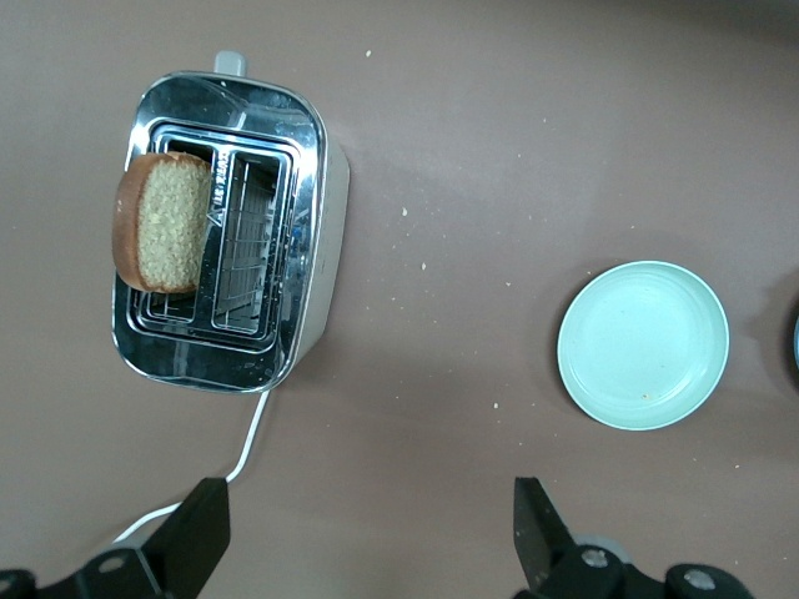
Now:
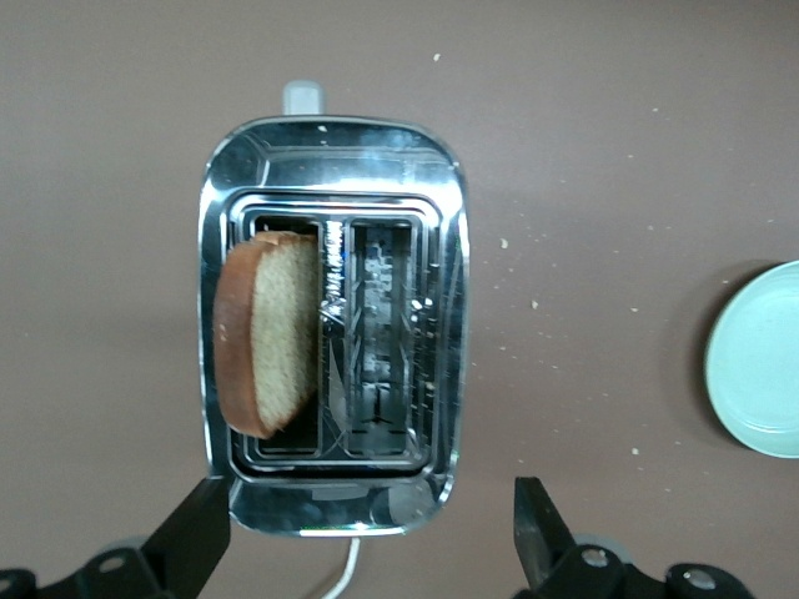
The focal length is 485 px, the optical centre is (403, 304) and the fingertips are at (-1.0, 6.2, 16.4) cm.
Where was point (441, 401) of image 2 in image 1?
[284, 295]
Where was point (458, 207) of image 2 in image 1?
[313, 155]
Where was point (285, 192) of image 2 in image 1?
[191, 126]
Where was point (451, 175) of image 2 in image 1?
[311, 130]
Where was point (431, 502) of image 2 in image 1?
[271, 373]
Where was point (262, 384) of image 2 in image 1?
[146, 250]
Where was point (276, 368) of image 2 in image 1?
[163, 246]
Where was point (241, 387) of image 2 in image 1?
[127, 245]
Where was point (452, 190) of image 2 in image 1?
[311, 141]
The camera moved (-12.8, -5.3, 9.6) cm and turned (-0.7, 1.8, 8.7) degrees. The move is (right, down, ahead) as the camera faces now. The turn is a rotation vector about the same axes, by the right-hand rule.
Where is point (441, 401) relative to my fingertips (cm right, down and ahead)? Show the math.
Same point in image 1: (284, 295)
Lens distortion: small
With the camera's turn undone = (284, 295) rotated by (0.7, -1.8, -8.7) degrees = (267, 308)
Parallax in x = 267 − 441 = -174 px
Pixels from centre = 267 − 403 = -136 px
Depth = (focal length × move right − pixels from centre × move ahead) / parallax = (485 × (-12.8) − (-136) × 9.6) / (-174) = (-6208 − (-1305.6)) / (-174) = -4902.4 / (-174) = 28.2 cm
Right of the camera = (x − centre x) × depth / focal length = (441 − 403) × 28.2 / 485 = 2.2 cm
Down from the camera = (y − centre y) × depth / focal length = (401 − 304) × 28.2 / 485 = 5.6 cm
Offset = (right, down, depth) − fingertips = (2.2, 5.6, 28.2) − (-1.0, 6.2, 16.4) = (3.2, -0.6, 11.8) cm
If I closed now, would that point be between the fingertips? no
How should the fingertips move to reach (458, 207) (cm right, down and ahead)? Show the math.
Same point in image 1: (313, 155)
Lens distortion: small
With the camera's turn undone = (313, 155) rotated by (0.7, -1.8, -8.7) degrees = (275, 164)
Parallax in x = 275 − 458 = -183 px
Pixels from centre = 275 − 403 = -128 px
Depth = (focal length × move right − pixels from centre × move ahead) / parallax = (485 × (-12.8) − (-128) × 9.6) / (-183) = (-6208 − (-1228.8)) / (-183) = -4979.2 / (-183) = 27.2 cm
Right of the camera = (x − centre x) × depth / focal length = (458 − 403) × 27.2 / 485 = 3.1 cm
Down from the camera = (y − centre y) × depth / focal length = (207 − 304) × 27.2 / 485 = -5.4 cm
Offset = (right, down, depth) − fingertips = (3.1, -5.4, 27.2) − (-1.0, 6.2, 16.4) = (4.1, -11.6, 10.8) cm
If I closed now, would that point be between the fingertips? no
